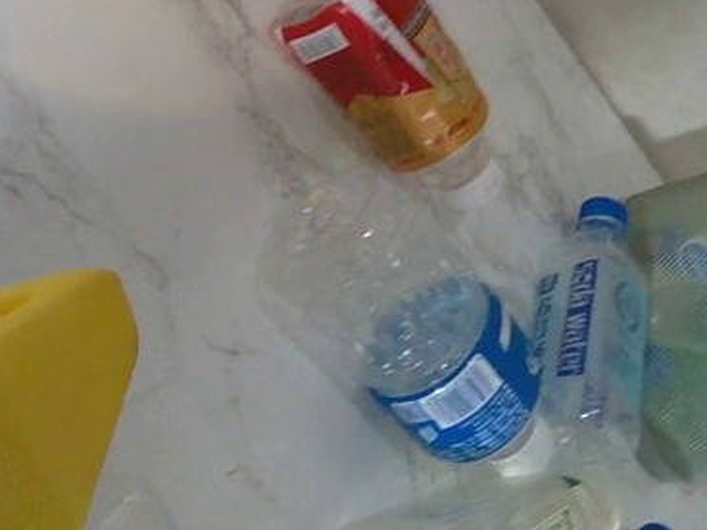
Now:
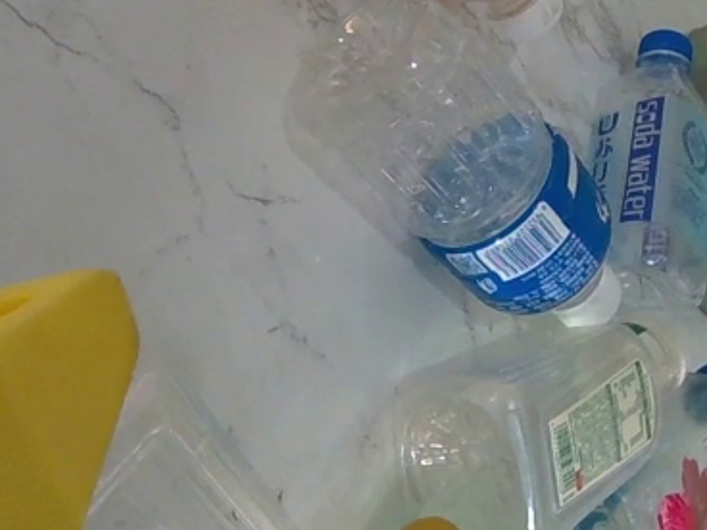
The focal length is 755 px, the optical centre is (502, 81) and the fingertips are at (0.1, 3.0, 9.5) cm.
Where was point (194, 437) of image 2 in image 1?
out of view
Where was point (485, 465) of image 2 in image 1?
out of view
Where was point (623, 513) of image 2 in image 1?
out of view
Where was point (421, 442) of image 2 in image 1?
out of view
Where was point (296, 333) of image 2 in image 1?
[252, 476]
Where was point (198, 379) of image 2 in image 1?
[163, 516]
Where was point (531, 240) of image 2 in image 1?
[467, 390]
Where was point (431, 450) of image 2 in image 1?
out of view
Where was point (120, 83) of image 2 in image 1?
[119, 247]
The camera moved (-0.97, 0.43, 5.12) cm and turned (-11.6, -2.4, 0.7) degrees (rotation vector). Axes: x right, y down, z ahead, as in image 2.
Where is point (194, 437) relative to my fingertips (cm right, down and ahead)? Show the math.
Same point in image 1: out of view, so can't triangulate
Depth ≈ 20.1 cm
Right of the camera ≈ -8.3 cm
Down from the camera ≈ 9.6 cm
From the fingertips = (right, down, depth) - fingertips = (-8.3, 9.6, 20.1) - (0.1, 3.0, 9.5) = (-8.4, 6.6, 10.6) cm
Would closing now pinch that exact spot? no
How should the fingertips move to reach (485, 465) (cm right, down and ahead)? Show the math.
Same point in image 1: out of view, so can't triangulate
Depth ≈ 23.3 cm
Right of the camera ≈ -0.6 cm
Down from the camera ≈ 12.0 cm
From the fingertips = (right, down, depth) - fingertips = (-0.6, 12.0, 23.3) - (0.1, 3.0, 9.5) = (-0.7, 9.0, 13.8) cm
Would closing now pinch that exact spot? no
